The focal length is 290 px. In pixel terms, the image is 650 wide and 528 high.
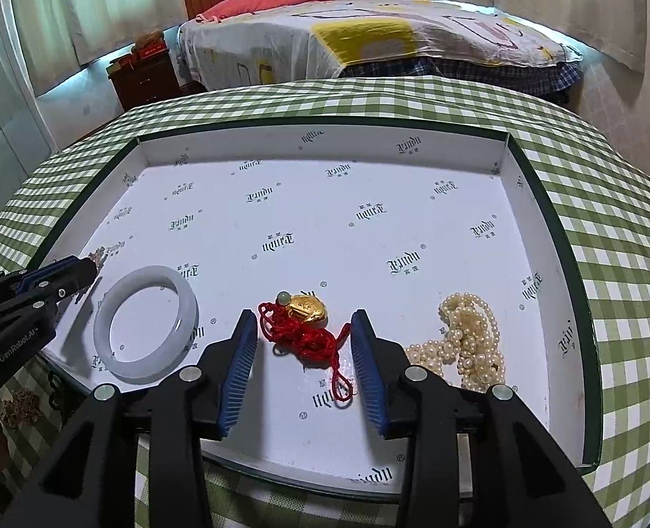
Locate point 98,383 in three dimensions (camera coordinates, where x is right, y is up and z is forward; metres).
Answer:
(-0.123, -0.070, 0.118)

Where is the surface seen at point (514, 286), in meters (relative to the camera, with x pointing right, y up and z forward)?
(0.104, -0.014, 0.137)

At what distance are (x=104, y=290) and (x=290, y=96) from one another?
307 millimetres

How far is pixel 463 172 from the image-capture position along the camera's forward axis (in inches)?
7.72

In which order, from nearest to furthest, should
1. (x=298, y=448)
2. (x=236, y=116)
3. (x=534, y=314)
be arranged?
(x=298, y=448) → (x=534, y=314) → (x=236, y=116)

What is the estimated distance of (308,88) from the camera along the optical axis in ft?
1.171

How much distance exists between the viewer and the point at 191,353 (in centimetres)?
13.0

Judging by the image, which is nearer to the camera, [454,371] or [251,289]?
[454,371]

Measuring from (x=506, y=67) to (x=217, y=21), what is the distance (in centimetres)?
155.2

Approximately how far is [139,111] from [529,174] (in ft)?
2.154

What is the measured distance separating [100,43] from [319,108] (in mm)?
2307

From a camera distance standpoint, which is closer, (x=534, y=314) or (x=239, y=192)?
(x=534, y=314)

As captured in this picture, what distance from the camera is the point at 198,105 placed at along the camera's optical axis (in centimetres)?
34.1

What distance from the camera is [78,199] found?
6.87 inches

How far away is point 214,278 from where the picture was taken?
158 millimetres

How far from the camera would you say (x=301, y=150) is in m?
0.216

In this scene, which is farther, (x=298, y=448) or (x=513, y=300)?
(x=513, y=300)

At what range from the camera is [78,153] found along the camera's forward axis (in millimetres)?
333

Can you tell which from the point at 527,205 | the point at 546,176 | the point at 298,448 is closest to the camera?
the point at 298,448

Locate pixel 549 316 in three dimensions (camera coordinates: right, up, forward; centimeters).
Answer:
(11.4, -2.8, 11.5)

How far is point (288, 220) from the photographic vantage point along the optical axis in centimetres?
18.1

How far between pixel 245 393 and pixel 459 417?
9.0 centimetres

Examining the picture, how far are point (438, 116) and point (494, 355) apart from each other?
235 millimetres
